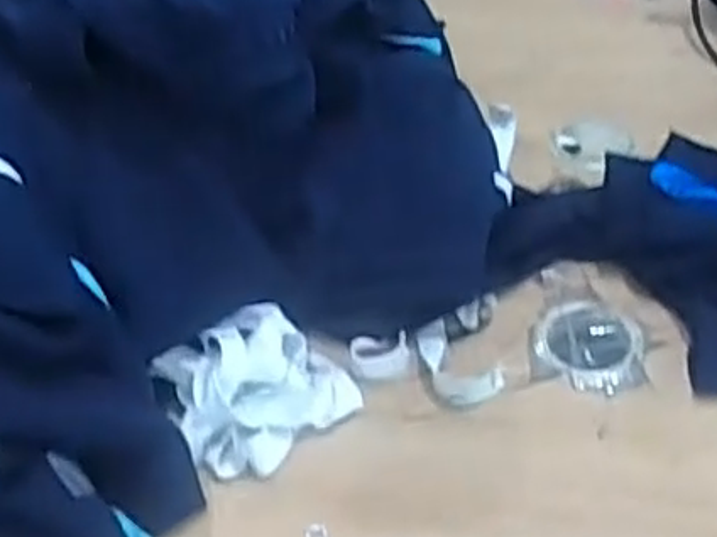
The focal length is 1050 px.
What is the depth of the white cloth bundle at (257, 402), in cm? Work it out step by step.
Edge pixels: (195, 463), (350, 375)
Actual span ≈ 10.3 cm
Apparent span = √((350 − 195)² + (463 − 375)²) = 178 px
Distance from the camera = focal length × actual span ÷ apparent span = 1050 × 10.3 ÷ 178 = 60.8 cm
